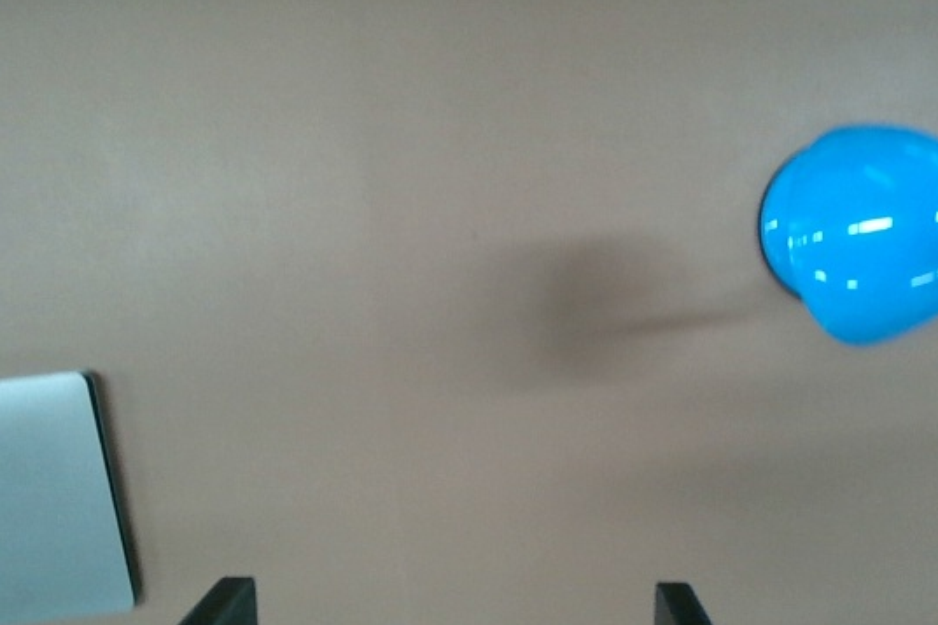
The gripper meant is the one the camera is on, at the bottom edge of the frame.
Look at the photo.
what is distance of the blue lamp to the camera
(Unit: millimetres) Reply in plain English. Answer: About 331mm from the camera.
Tell me if the blue lamp is further right than the fingers. Yes or no? Answer: yes
